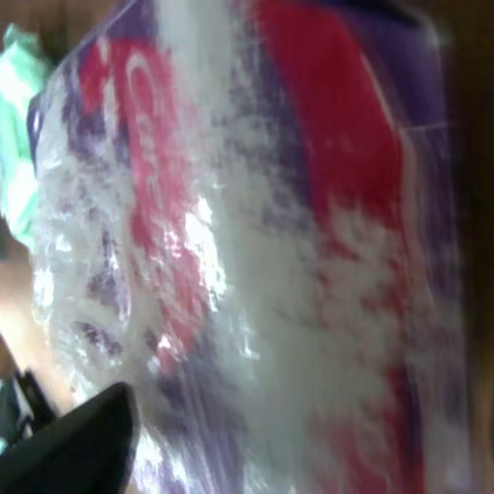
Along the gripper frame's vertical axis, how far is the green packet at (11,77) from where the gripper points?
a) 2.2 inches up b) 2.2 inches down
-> a) 2.2 inches up
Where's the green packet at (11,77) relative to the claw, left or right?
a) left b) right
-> a) left
